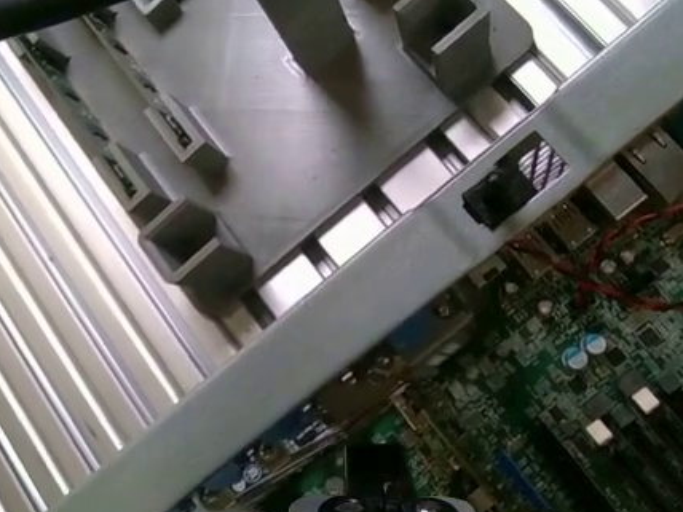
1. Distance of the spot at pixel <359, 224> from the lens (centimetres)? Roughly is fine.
About 31 cm
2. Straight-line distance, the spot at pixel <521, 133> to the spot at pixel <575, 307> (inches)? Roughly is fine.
About 6 in
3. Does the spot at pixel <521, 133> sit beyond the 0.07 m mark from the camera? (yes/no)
Yes
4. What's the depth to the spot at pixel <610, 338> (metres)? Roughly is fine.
About 0.25 m
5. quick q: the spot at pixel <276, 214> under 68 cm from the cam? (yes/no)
Yes
